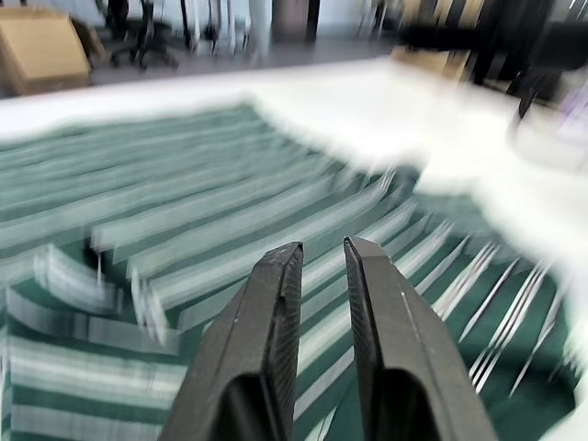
Input: Looking at this photo, is the surface at (73, 405) or the surface at (464, 265) farther from where the picture was taken?
Output: Looking at the surface at (73, 405) and the surface at (464, 265), the one further back is the surface at (464, 265).
Input: Estimate the camera's range to the surface at (231, 236).
Output: As far as I can tell, the surface at (231, 236) is 246 mm from the camera.
Input: what depth is the surface at (9, 186) at
Output: The surface at (9, 186) appears at a camera distance of 260 mm.
